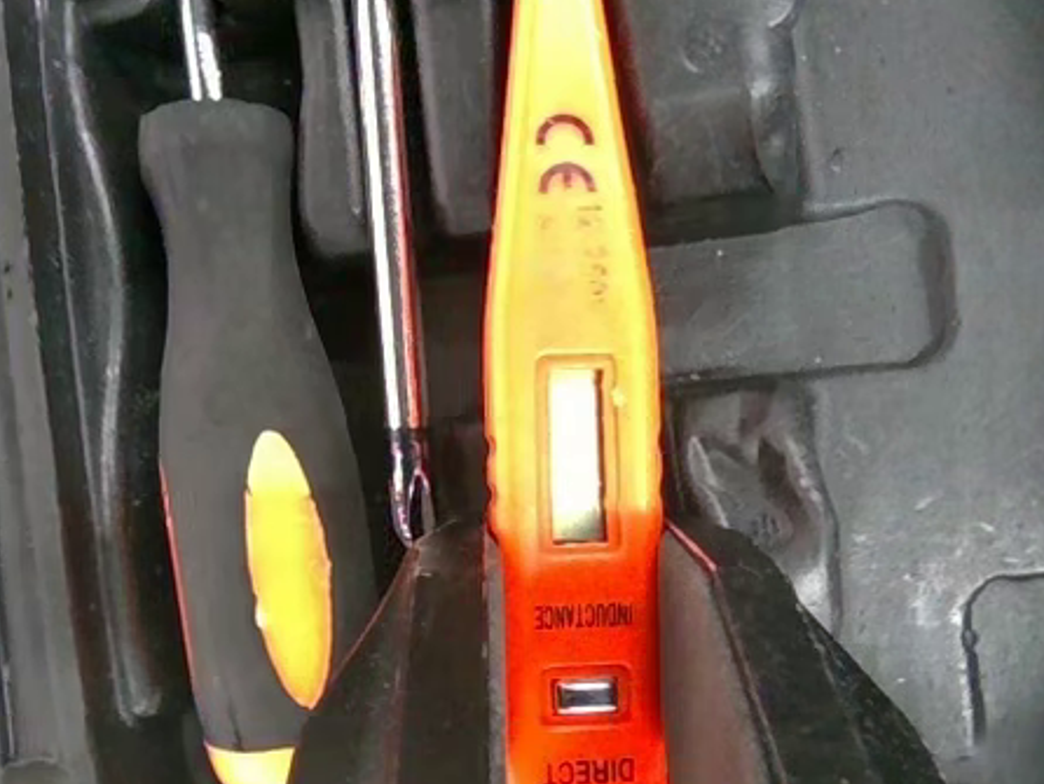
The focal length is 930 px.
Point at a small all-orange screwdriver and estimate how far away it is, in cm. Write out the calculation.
Pixel: (569, 328)
Edges: (486, 422), (662, 418)
Size in the image = √((662 - 486)² + (422 - 418)²) = 176 px
Physical size ≈ 1.8 cm
Depth = focal length × physical size / size in the image = 930 × 1.8 / 176 = 9.5 cm
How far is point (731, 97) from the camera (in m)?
0.094
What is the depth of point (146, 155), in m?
0.107
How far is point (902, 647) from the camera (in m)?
0.112
